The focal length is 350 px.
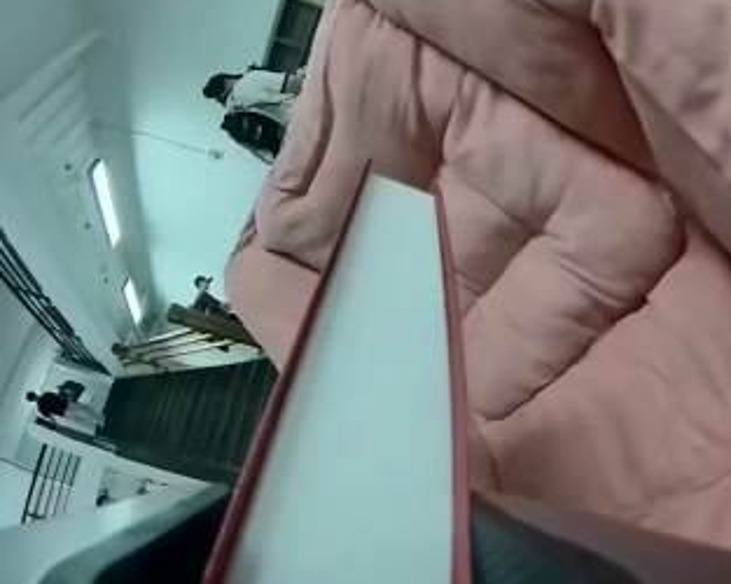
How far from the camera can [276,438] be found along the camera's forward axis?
0.089m

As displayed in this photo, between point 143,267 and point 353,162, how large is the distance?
16.279 ft

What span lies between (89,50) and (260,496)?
3518 mm

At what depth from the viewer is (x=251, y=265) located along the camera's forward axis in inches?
21.92

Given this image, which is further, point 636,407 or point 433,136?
point 433,136

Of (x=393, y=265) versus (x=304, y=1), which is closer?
(x=393, y=265)

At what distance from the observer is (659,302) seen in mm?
300

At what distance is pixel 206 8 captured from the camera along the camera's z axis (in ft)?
6.185

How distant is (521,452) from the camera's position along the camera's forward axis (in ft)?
1.253

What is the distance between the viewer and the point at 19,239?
218.0 cm

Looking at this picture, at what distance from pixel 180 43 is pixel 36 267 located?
241.0cm

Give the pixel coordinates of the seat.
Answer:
(711,178)

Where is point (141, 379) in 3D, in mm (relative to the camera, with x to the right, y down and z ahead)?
(-3199, 1234, 4374)

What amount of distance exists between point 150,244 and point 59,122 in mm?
1976

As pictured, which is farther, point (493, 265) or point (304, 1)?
point (304, 1)

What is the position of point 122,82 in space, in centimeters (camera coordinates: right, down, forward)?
(-196.0, -176.3, 230.6)

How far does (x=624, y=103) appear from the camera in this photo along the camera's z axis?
23.9 cm

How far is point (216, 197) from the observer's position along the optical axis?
10.893 ft
